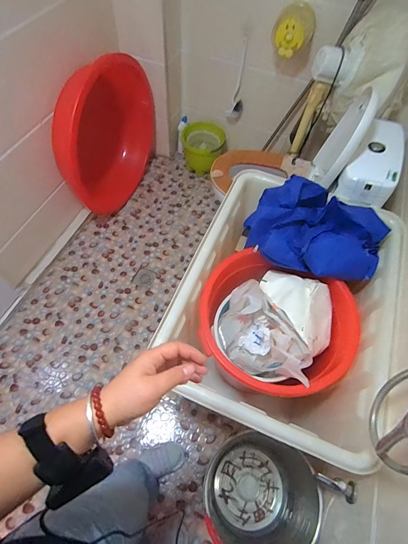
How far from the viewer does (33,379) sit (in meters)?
1.352

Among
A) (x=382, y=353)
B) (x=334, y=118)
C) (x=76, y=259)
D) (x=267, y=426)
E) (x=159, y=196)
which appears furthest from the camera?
(x=159, y=196)

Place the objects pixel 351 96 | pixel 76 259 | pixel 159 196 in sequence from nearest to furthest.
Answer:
1. pixel 351 96
2. pixel 76 259
3. pixel 159 196

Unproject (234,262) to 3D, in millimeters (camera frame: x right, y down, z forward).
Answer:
(105, -31, 1055)

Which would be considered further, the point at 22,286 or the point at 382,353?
the point at 22,286

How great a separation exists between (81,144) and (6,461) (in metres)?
1.626

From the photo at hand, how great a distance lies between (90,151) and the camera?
1.683 meters

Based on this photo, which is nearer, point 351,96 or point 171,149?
point 351,96

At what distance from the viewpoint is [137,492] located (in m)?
0.790

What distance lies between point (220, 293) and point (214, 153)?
3.904ft

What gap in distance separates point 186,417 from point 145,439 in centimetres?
18.4

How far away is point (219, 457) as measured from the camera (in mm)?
1173

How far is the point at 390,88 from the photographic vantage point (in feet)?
3.686

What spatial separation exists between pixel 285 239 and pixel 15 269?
4.024 ft

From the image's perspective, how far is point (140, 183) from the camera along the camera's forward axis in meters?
1.967

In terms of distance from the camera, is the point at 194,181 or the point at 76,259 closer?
the point at 76,259

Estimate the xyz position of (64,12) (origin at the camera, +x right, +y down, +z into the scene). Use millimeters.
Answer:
(-572, -1068, 1265)

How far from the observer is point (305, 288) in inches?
40.34

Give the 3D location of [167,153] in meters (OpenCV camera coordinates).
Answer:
(-0.250, -0.811, 2.102)

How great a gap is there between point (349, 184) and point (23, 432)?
3.705ft

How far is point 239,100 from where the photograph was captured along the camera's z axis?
1.790 metres

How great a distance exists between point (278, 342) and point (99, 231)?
1209 millimetres

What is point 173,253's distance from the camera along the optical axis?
1.704 meters
